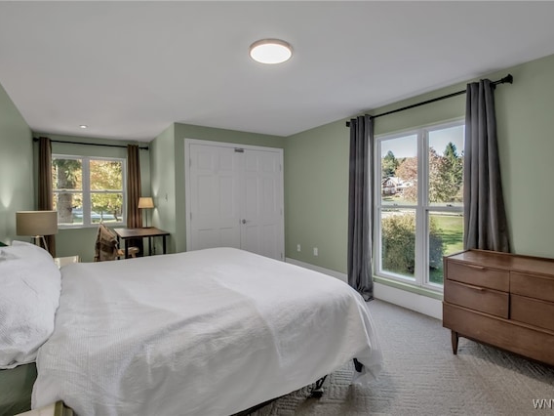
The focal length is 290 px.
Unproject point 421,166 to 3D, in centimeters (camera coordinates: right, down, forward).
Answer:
(167, -48, 333)

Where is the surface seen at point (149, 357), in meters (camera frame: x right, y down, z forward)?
(-0.56, 0.66, 1.27)

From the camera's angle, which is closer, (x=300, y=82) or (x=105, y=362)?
(x=105, y=362)

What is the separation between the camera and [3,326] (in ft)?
4.04

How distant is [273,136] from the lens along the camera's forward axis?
533 cm

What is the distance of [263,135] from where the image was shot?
521 cm

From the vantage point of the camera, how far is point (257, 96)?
10.6 feet

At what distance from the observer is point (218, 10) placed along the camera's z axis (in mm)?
1744

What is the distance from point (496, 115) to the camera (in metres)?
2.66

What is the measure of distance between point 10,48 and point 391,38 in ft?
9.21

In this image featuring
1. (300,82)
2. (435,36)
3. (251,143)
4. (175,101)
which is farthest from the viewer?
(251,143)

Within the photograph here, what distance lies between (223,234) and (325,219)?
1682 millimetres

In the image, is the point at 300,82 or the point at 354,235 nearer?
the point at 300,82

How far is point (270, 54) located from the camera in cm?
220

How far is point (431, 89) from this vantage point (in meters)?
3.10

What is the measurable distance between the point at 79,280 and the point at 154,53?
6.01 feet

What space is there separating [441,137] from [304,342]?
273cm

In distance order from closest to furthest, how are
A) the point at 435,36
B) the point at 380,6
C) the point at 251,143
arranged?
the point at 380,6
the point at 435,36
the point at 251,143

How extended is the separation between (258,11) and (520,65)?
2.37 metres

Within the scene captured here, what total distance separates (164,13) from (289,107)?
2.10 meters

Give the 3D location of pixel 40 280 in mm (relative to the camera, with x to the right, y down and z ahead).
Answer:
(-1373, 422, 1691)

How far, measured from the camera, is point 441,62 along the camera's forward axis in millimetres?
2478
